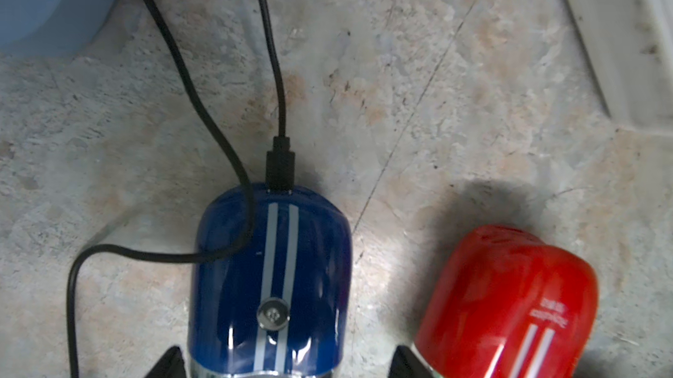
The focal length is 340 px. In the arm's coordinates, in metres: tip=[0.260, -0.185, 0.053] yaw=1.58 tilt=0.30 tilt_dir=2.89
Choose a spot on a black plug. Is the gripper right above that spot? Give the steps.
Black plug: at (281, 155)
Where the gripper would land: (284, 323)
Error right in the picture ≈ 0.000 m
Error up in the picture ≈ 0.050 m
Picture right, in the arm's axes = (cos(yaw), sin(yaw)) = (cos(1.58), sin(1.58)) = (-0.009, 1.000)
Picture up, in the arm's axes = (-sin(yaw), cos(yaw)) = (-1.000, -0.009)
Move = error right · picture right + error up · picture up = 0.000 · (-0.009, 1.000) + 0.050 · (-1.000, -0.009) = (-0.050, 0.000) m
New position = tip + move = (0.260, -0.185) + (-0.050, 0.000) = (0.210, -0.185) m
Length of the move = √((-0.050)² + 0.000²) = 0.050 m
Lined up (within 0.02 m)? 0.050 ≥ 0.02, so no
